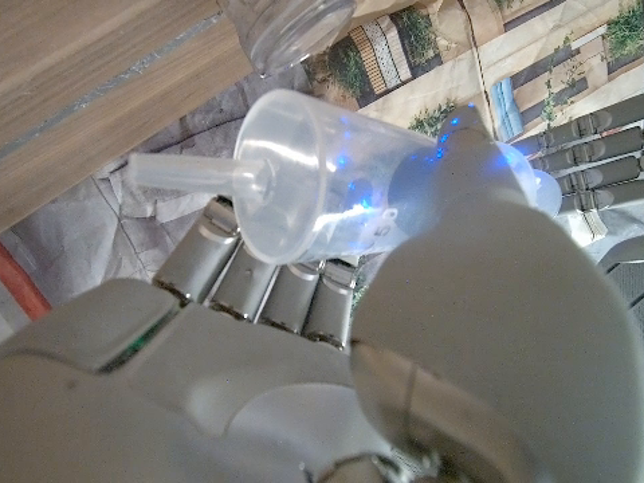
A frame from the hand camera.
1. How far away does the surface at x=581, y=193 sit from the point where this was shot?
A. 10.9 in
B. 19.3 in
A
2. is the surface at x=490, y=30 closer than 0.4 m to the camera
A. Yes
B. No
B
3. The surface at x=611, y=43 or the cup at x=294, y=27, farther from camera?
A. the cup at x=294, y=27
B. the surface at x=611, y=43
B
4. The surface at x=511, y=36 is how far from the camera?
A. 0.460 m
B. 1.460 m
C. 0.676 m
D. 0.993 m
C
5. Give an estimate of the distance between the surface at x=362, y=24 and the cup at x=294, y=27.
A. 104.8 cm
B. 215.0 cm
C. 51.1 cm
C
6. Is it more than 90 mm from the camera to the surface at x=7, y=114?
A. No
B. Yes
B
